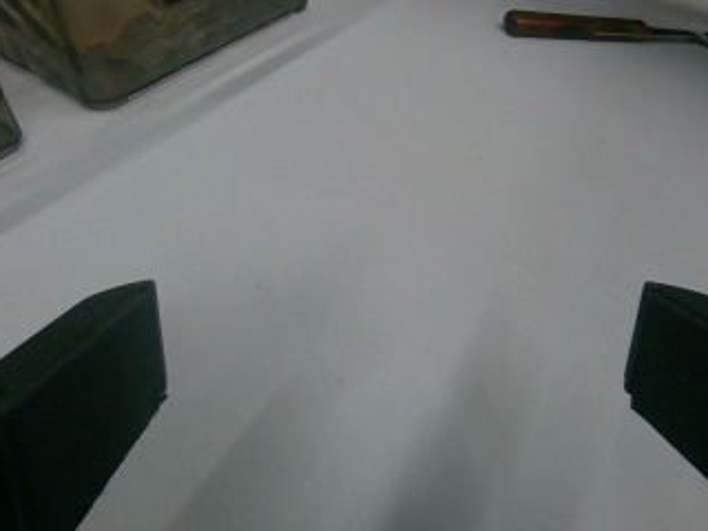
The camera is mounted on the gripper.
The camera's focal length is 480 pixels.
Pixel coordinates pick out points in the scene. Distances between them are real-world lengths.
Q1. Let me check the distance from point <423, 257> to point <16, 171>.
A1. Approx. 6in.

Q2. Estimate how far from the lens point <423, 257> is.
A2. Approx. 7in.

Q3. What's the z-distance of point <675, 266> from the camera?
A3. Approx. 7in.

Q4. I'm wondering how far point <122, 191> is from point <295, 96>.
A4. Approx. 4in.

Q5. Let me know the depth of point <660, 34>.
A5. Approx. 13in.

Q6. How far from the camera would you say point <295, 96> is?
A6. Approx. 9in.

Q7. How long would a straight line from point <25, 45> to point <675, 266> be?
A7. Approx. 11in.

